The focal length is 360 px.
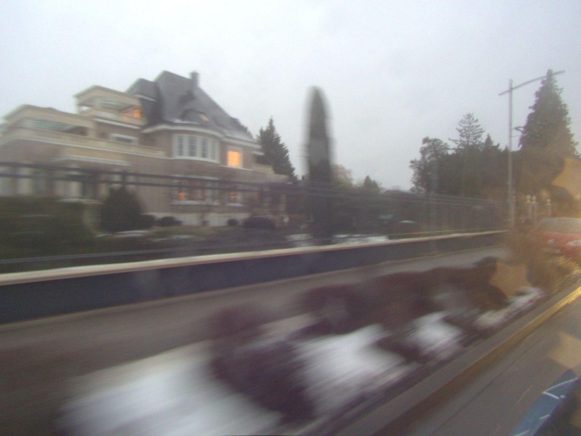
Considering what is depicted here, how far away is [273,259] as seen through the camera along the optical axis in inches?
290

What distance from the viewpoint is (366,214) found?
10160 millimetres

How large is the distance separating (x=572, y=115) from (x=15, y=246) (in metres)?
47.2

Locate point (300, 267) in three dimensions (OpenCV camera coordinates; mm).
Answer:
(208, 1052, 8027)

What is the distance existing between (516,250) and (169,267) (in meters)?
7.13

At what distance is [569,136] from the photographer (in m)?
37.3

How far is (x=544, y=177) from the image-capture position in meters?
32.0

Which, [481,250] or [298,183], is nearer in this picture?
[298,183]

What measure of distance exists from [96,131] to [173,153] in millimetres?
5590

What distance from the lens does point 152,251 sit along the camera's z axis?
5629 millimetres

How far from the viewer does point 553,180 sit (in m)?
31.8

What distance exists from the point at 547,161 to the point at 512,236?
29604 millimetres

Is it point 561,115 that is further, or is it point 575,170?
point 561,115

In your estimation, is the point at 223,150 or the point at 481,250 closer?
the point at 481,250

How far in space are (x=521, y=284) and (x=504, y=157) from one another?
3079cm

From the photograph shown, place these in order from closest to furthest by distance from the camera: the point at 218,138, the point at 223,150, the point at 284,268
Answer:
the point at 284,268 → the point at 218,138 → the point at 223,150

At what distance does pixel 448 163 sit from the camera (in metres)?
36.0

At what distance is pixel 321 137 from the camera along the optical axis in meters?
10.6

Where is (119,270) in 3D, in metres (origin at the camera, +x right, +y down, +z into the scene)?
(-2.49, 0.74, 5.07)

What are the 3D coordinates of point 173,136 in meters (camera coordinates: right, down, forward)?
(-9.12, -6.12, 27.43)

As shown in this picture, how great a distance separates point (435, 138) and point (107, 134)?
3166cm

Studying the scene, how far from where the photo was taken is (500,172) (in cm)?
3334

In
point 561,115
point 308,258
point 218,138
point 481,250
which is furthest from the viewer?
point 561,115
